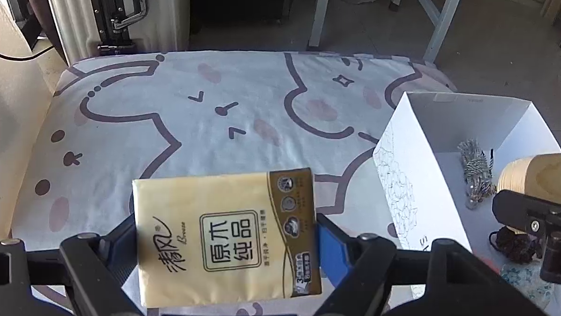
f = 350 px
Prompt: Pulling the white box at 417,158 toward the side edge of the photo it's closest to: right or left?
Response: right

Prompt: If the image centre were the origin and the x-axis pointed right, would the white box at 417,158's x value be negative or positive?
Response: positive

